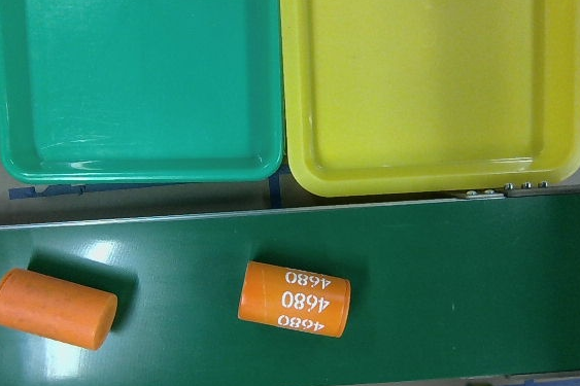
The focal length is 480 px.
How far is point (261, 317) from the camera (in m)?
0.373
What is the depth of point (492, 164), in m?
0.444
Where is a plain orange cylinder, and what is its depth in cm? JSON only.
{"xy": [32, 302], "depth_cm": 37.4}
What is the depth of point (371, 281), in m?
0.392
